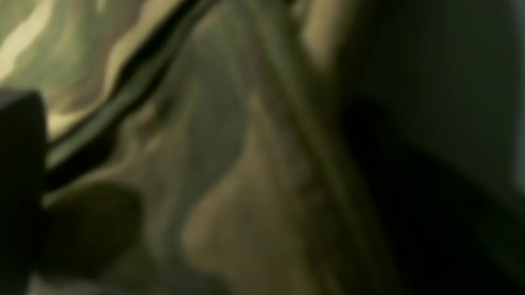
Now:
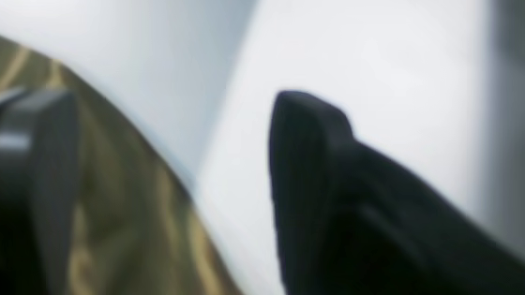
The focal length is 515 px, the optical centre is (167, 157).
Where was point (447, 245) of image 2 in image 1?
on the gripper
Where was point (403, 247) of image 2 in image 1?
on the gripper
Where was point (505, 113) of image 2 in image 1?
out of view
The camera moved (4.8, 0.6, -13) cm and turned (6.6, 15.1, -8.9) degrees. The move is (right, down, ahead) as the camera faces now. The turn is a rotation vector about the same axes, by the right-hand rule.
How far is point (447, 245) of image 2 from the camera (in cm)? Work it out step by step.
In image 1: it moves with the camera, so can't triangulate
Depth by eye ≈ 6.6 cm
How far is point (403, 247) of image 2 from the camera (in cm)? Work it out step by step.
In image 1: it moves with the camera, so can't triangulate
Depth by eye ≈ 6.8 cm
